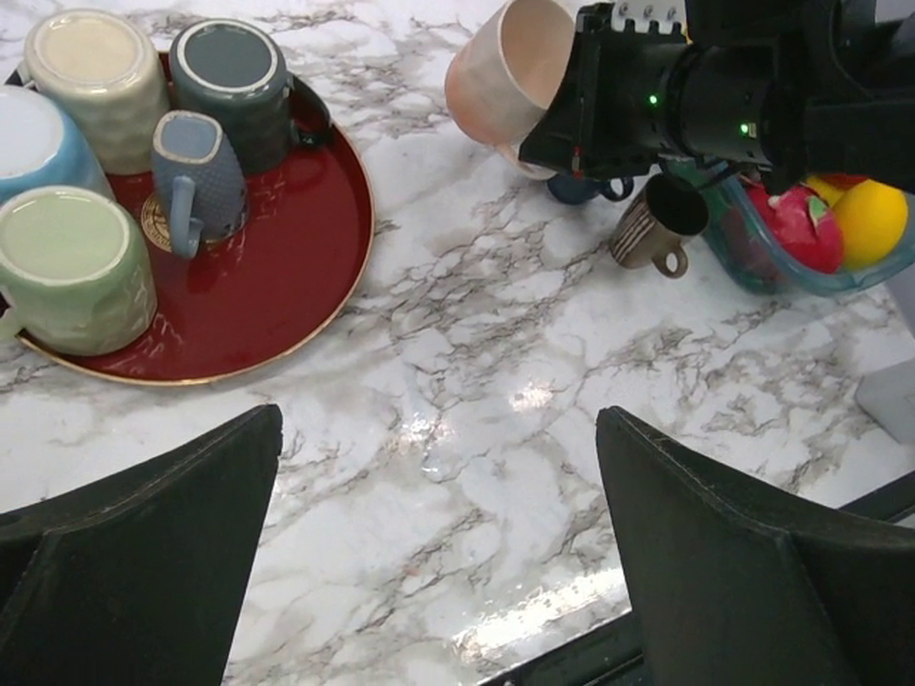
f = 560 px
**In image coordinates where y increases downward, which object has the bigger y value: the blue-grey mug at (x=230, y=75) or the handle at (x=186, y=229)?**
the handle

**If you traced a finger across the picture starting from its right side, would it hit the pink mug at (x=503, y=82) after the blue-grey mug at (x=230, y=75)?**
no

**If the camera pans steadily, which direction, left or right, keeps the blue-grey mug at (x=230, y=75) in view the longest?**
left

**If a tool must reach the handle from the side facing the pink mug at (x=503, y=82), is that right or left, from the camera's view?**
right

